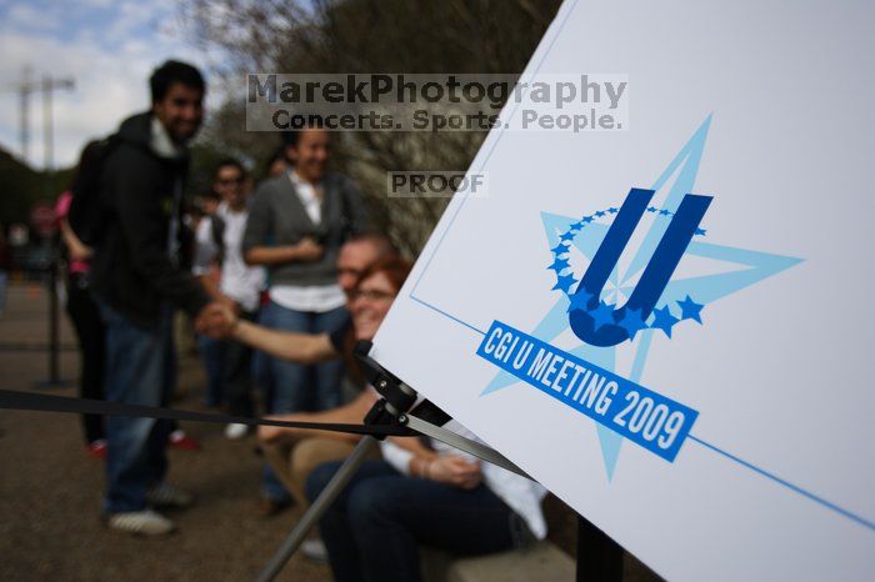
The width across the sneaker at (141, 522) works out to 0.10 meters.
The woman in gray cardigan is approximately 0.40 meters in width.
